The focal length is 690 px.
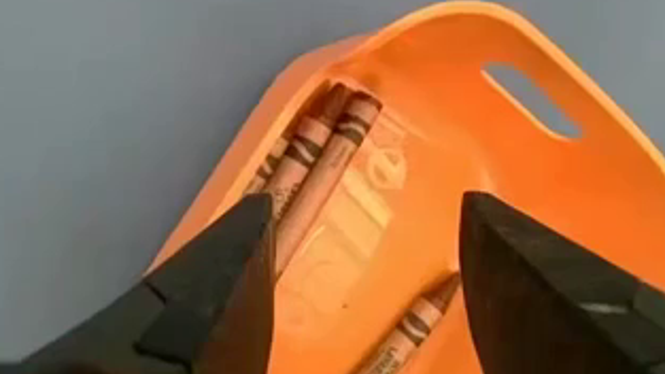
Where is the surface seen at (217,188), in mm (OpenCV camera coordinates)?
(-25, 0, 149)

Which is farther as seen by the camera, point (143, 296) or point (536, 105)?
point (536, 105)

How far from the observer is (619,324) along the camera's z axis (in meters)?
0.07

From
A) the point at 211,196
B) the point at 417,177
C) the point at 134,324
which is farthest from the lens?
the point at 417,177

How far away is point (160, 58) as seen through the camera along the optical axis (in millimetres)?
162

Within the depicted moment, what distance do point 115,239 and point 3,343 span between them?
33mm

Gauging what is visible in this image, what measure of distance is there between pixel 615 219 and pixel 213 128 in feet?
0.34

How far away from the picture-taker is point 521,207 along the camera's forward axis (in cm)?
20.2

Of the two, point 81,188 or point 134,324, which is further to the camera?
point 81,188

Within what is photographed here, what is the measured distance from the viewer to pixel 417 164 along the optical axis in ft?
0.64

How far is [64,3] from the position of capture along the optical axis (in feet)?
0.49

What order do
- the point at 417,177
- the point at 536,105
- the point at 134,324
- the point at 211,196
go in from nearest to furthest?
the point at 134,324, the point at 211,196, the point at 536,105, the point at 417,177

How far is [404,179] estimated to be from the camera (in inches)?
7.67

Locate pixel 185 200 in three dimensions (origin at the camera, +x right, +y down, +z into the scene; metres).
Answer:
(-0.036, 0.003, 0.172)

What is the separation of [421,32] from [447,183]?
0.07 meters

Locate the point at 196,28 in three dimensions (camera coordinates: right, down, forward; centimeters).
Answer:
(-3.3, -3.8, 16.4)

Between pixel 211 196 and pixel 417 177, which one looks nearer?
pixel 211 196

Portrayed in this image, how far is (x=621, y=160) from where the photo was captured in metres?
0.16

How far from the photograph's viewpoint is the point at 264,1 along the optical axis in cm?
17.1

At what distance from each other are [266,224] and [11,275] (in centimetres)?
9.2

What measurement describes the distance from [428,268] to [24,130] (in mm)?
115

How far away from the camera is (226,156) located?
166 mm

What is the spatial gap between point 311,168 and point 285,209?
1.2cm
